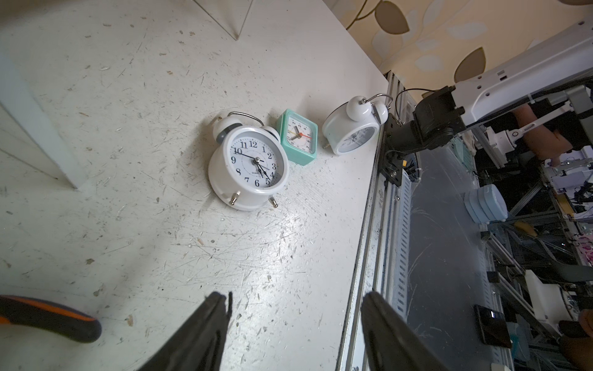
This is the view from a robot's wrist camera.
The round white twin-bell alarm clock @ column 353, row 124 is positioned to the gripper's right.
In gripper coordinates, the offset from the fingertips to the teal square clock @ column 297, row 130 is 0.004m to the right, 0.017m up and 0.246m forward.
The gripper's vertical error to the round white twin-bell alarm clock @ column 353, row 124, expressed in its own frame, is 0.025m up.
